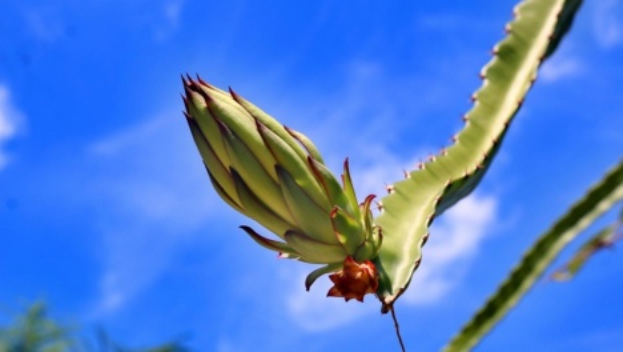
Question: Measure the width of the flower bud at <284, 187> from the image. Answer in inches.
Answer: Close to 1.8 inches.

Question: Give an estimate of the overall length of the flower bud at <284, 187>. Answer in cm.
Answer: Best guess, 12.0 centimetres.

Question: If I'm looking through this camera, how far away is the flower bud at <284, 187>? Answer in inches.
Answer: Roughly 22.7 inches.

